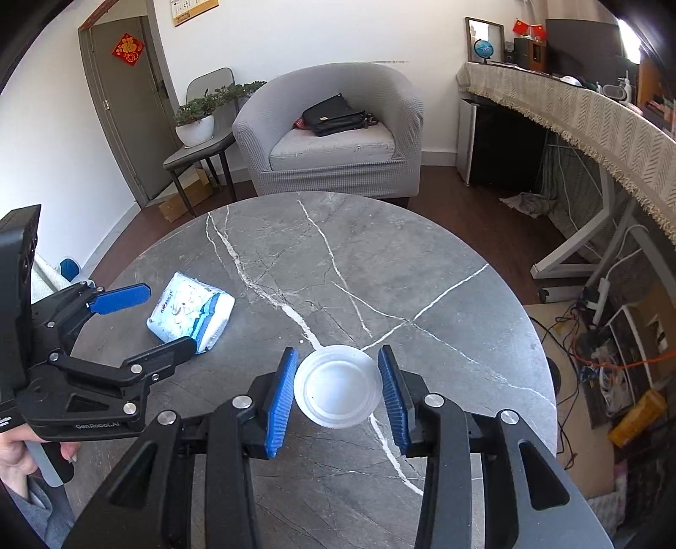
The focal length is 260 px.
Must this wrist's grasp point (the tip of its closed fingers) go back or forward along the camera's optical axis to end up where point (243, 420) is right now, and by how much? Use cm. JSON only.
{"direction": "back", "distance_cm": 6.2}

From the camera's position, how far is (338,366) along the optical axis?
0.415 feet

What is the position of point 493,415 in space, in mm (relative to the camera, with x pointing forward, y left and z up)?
(119, -92, -78)

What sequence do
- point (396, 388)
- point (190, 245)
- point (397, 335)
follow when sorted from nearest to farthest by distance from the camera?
1. point (396, 388)
2. point (397, 335)
3. point (190, 245)

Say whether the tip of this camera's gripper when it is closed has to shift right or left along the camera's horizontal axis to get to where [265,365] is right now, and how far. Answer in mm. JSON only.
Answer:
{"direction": "left", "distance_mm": 50}

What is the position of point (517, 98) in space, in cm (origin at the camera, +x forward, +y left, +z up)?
(59.3, -67.0, 69.2)

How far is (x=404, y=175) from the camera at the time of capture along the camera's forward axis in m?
0.91

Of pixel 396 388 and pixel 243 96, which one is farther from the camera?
pixel 243 96

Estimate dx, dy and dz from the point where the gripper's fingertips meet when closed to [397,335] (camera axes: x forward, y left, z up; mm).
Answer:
(38, -39, 3)

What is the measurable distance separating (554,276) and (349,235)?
3.177 feet

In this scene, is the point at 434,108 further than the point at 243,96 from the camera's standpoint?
Yes

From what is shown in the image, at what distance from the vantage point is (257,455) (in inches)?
2.39

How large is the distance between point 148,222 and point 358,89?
1733 mm

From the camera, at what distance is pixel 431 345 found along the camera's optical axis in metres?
0.16

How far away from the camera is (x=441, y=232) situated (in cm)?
22.9

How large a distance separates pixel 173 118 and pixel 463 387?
3050 mm

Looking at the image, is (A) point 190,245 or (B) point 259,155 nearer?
(A) point 190,245

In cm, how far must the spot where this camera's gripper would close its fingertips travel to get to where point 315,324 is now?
5.6

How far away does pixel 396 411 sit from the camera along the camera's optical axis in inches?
3.08

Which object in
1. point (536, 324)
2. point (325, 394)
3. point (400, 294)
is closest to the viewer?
point (325, 394)

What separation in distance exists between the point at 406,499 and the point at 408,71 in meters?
1.59

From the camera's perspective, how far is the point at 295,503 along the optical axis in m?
0.10

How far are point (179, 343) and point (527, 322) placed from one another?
238 millimetres

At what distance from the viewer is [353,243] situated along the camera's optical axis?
234 millimetres

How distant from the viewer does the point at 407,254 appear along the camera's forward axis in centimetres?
21.6

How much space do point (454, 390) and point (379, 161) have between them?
0.90 m

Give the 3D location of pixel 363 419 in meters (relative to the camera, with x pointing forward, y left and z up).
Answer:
(0.111, -0.013, -0.064)
